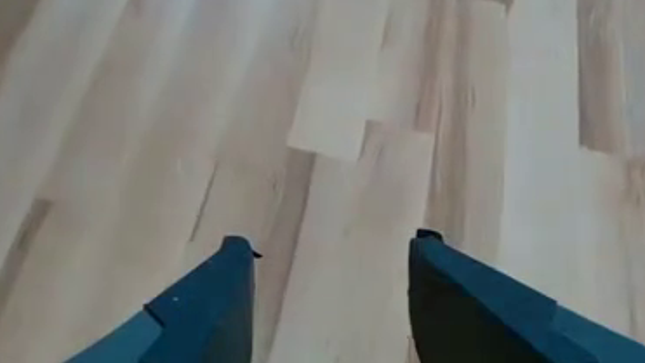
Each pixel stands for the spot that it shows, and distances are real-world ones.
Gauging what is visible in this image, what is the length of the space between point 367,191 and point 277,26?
0.14 metres

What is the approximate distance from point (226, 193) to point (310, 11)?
15.5 centimetres

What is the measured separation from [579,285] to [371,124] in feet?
0.50

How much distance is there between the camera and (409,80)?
383 mm

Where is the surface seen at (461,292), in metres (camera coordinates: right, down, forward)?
(0.020, 0.016, 0.082)

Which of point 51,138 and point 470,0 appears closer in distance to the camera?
point 51,138

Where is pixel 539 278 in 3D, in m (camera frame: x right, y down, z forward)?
(0.123, 0.055, 0.330)

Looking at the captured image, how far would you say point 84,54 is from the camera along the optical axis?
360 mm

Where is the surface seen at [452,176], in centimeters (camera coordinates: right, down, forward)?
(7.9, -0.3, 35.2)

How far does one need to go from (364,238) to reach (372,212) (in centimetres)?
1.7

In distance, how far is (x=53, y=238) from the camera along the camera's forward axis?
305 millimetres

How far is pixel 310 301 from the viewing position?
308 millimetres

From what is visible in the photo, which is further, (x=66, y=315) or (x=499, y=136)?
(x=499, y=136)

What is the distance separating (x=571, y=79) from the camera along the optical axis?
401 mm

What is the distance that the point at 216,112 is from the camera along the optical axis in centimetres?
35.3

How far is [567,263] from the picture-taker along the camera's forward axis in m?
0.34

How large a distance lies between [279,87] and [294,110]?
0.79 inches

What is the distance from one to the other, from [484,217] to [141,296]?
7.96 inches

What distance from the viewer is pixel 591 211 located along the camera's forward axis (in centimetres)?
35.4

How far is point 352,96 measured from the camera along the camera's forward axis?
0.37 metres

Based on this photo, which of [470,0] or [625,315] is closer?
[625,315]
